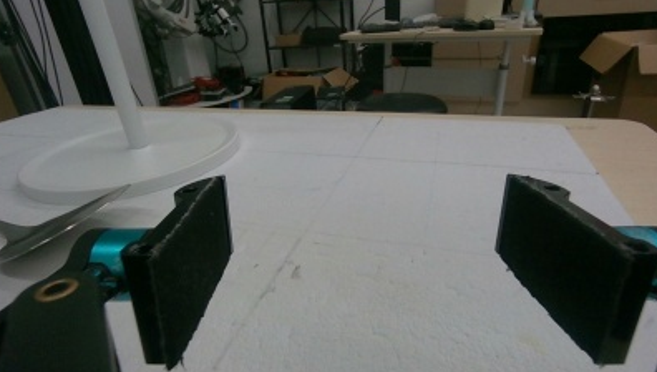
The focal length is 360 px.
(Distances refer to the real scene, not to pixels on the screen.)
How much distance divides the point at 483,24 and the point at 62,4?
148.5 centimetres

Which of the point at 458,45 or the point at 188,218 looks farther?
the point at 458,45

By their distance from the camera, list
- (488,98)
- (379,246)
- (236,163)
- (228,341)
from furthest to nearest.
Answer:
1. (488,98)
2. (236,163)
3. (379,246)
4. (228,341)

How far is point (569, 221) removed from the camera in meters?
0.073

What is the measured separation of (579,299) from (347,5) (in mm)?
3396

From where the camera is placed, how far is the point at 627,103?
1.596m

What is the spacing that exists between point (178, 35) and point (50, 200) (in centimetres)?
292.9

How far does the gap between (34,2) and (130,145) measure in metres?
1.123

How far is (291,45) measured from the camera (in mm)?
3106

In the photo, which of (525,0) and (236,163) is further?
(525,0)

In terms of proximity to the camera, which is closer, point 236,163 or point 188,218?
point 188,218

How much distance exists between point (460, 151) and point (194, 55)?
10.446 feet

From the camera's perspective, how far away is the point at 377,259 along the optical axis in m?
0.205

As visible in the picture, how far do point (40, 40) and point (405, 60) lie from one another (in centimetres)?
170.5

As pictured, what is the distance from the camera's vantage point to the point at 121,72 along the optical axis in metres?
0.343

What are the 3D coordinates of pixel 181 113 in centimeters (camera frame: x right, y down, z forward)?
(-21.9, -10.8, 53.4)

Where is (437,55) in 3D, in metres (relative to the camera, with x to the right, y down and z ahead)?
(0.629, -0.755, 2.078)

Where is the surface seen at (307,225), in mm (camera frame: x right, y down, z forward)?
(-14, 26, 242)

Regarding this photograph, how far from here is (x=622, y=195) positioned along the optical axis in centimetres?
25.4

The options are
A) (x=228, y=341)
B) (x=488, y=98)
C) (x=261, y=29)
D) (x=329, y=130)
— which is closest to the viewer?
(x=228, y=341)

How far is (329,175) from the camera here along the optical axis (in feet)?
1.011

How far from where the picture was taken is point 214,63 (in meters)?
3.459

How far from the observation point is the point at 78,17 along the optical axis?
48.08 inches
